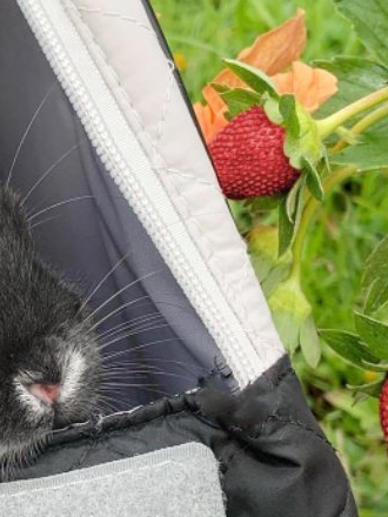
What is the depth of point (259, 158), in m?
0.32
